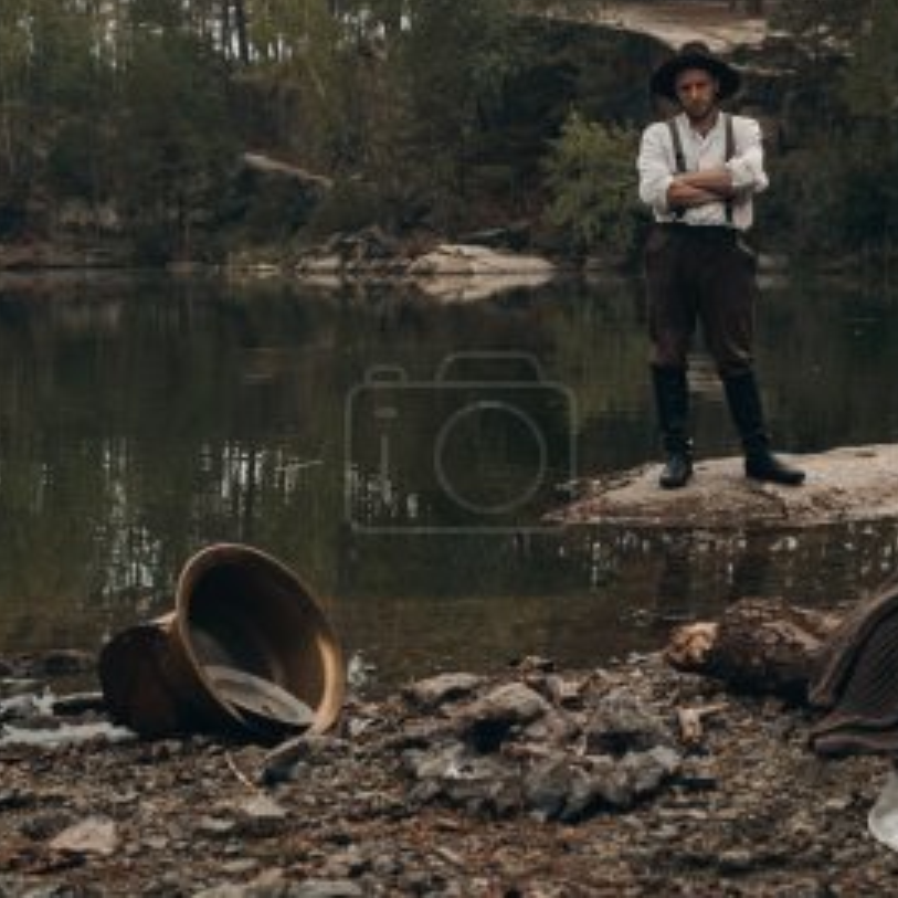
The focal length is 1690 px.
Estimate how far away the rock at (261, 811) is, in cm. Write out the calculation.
Opposite edges: (234, 814), (288, 814)
Real size ≈ 23.4 cm
Apparent size = 288 - 234 = 54 px
Depth = focal length × real size / apparent size = 1690 × 23.4 / 54 = 732.3 cm
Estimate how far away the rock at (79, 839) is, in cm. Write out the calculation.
Opposite edges: (48, 841), (119, 841)
Real size ≈ 30.3 cm
Apparent size = 119 - 48 = 71 px
Depth = focal length × real size / apparent size = 1690 × 30.3 / 71 = 721.2 cm
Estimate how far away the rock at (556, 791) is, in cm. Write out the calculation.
Opposite edges: (523, 789), (597, 789)
Real size ≈ 31.3 cm
Apparent size = 597 - 523 = 74 px
Depth = focal length × real size / apparent size = 1690 × 31.3 / 74 = 714.8 cm
